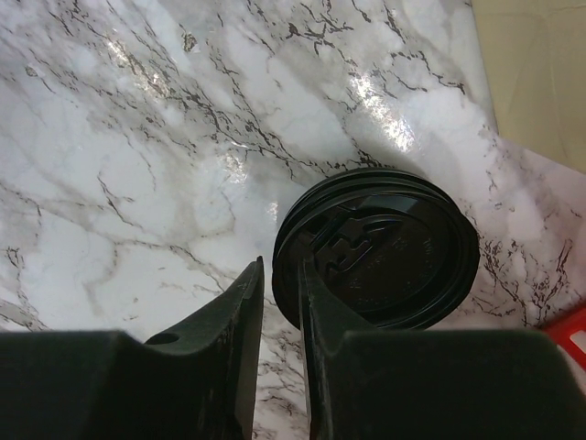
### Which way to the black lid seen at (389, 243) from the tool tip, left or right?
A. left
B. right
B

